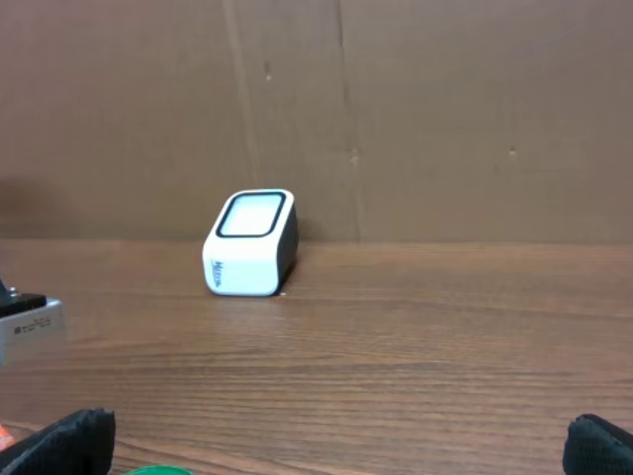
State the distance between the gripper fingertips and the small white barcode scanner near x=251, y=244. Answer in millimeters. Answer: ~441 millimeters
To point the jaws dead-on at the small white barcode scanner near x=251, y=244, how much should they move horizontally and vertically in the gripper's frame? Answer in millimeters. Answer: left: 100 millimeters, down: 128 millimeters
